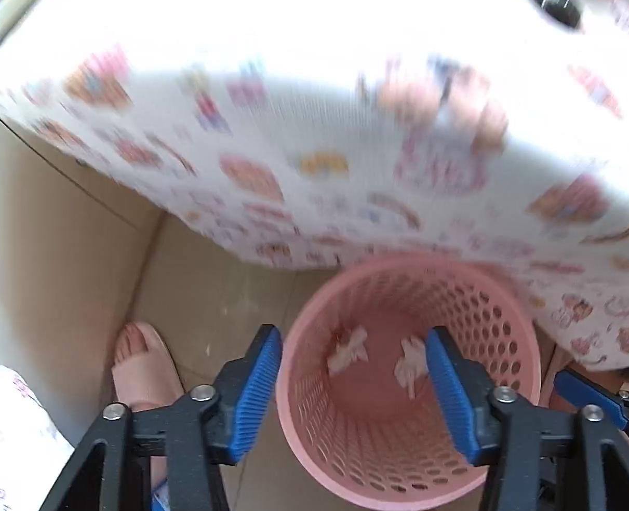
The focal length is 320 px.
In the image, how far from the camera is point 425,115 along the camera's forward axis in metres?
0.062

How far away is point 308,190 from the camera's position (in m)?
0.120

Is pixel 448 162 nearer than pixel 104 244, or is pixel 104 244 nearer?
pixel 448 162

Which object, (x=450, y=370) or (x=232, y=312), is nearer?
(x=450, y=370)

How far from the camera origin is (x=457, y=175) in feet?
0.243

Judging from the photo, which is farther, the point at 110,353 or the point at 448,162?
the point at 110,353

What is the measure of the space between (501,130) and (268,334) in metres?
0.105

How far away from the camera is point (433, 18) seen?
0.070 meters

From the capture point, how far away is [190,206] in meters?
0.223

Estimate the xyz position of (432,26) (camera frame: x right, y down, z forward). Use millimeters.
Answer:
(31, -65, 68)

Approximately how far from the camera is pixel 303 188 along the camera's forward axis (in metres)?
0.119

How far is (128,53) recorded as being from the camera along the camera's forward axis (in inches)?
2.61

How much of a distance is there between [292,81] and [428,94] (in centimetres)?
3.1

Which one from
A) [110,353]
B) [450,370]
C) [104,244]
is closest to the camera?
[450,370]

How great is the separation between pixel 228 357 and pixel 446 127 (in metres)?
0.452

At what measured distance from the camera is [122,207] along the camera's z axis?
37.5 centimetres

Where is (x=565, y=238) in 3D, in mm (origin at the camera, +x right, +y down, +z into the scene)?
(87, -6, 86)

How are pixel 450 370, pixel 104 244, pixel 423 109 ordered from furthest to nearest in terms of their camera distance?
pixel 104 244, pixel 450 370, pixel 423 109

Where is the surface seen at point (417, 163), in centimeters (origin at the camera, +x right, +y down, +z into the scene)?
(2.6, -2.3, 7.5)

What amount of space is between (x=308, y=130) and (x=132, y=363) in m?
0.450

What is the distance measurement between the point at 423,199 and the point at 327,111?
0.154 feet

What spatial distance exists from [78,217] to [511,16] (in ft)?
1.336

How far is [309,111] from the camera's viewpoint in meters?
0.067
